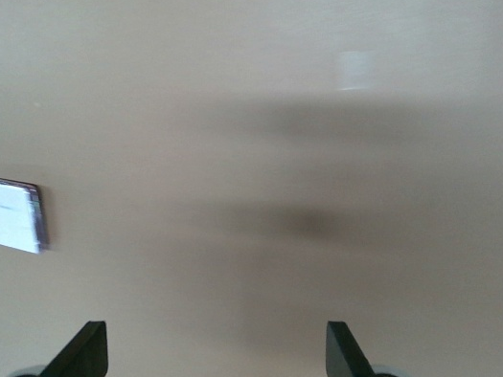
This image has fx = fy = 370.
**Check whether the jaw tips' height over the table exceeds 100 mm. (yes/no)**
yes

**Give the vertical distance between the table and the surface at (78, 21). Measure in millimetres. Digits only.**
0

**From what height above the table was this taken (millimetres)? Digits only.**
330

